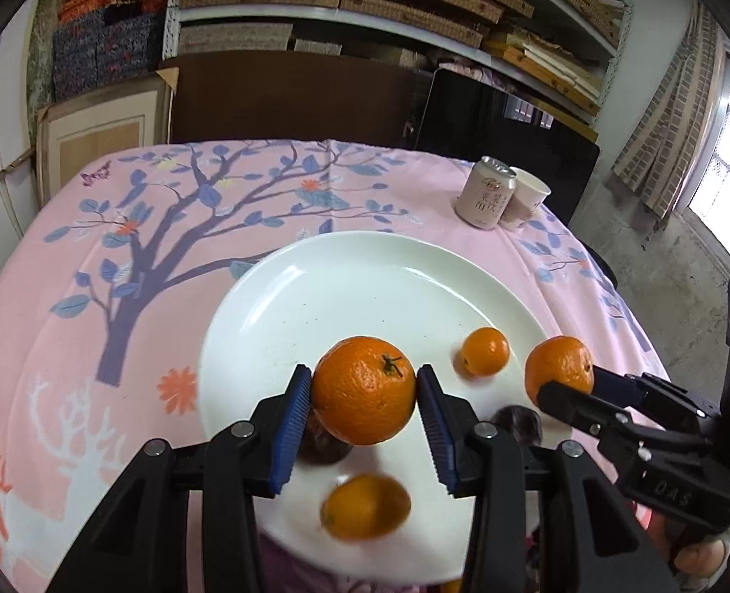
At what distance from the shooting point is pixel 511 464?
0.201 ft

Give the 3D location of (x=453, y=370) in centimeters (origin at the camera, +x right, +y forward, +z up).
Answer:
(6.6, 21.4, -5.5)

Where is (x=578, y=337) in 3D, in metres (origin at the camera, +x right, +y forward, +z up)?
(0.245, 0.280, -0.046)

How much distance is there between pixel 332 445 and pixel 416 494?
63 mm

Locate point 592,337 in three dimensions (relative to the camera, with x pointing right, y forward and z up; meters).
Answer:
(0.272, 0.281, -0.048)

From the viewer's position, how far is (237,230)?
10.70 inches

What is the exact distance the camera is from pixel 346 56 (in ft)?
2.49

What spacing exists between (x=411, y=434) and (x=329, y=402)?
0.09m

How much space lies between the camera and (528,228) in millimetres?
437

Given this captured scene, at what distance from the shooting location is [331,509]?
11.3cm

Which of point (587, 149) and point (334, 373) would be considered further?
point (587, 149)

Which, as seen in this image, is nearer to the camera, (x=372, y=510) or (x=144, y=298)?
(x=372, y=510)

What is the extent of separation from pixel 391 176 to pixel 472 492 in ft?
1.42

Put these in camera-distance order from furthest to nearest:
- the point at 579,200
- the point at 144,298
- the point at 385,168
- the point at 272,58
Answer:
the point at 579,200 → the point at 272,58 → the point at 385,168 → the point at 144,298

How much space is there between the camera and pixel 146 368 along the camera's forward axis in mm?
162

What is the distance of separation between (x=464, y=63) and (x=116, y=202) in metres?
1.23

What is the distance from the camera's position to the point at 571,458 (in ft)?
0.19

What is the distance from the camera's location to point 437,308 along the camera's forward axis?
0.825ft

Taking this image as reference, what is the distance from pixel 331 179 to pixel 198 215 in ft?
0.59

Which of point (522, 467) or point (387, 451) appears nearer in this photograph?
point (522, 467)

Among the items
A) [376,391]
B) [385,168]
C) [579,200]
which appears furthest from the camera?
[579,200]

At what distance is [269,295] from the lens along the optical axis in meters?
0.20

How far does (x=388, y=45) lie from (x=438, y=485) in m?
1.23
